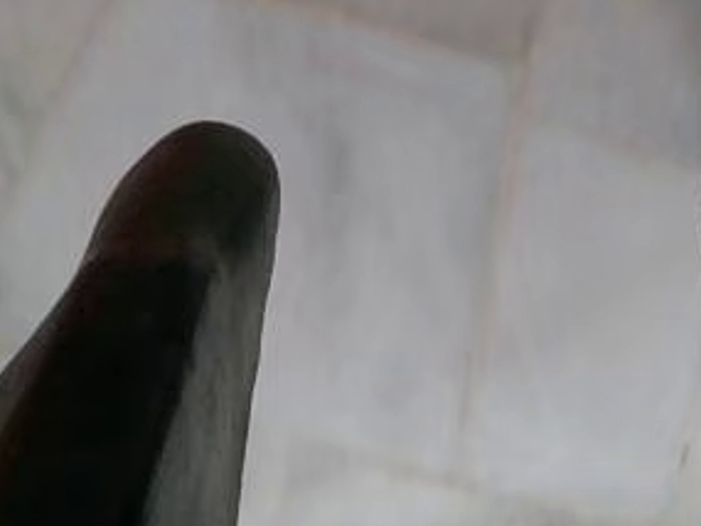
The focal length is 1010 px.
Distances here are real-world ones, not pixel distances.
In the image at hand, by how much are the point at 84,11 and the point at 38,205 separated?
0.139 metres

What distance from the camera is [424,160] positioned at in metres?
0.633

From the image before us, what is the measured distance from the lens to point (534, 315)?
64.6 centimetres

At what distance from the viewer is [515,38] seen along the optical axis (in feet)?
1.959

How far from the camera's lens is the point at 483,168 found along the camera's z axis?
0.625m

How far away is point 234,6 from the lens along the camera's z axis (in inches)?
24.83

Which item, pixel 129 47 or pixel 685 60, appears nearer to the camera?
pixel 685 60

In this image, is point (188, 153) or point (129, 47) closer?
point (188, 153)

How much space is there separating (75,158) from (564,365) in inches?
13.89

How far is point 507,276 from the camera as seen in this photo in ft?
2.107

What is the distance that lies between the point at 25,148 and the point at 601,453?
1.428 feet

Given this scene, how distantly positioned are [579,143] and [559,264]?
79 millimetres

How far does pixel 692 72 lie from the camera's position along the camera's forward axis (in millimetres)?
580

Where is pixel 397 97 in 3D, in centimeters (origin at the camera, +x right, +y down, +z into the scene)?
(3.0, -10.4, 62.5)

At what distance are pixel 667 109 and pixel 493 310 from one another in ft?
0.558

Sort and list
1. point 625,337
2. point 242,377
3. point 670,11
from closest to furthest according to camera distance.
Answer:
point 242,377 < point 670,11 < point 625,337

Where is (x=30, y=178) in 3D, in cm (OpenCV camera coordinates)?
(-21.7, -5.9, 69.8)

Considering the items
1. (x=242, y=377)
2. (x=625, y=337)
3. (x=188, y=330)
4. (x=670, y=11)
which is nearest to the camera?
(x=188, y=330)

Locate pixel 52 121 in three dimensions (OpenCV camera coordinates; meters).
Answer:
(-0.199, -0.096, 0.682)

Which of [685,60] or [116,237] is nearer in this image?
[116,237]

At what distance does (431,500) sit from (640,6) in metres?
0.358

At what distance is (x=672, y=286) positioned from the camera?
620 millimetres

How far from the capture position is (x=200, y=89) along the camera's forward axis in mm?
652
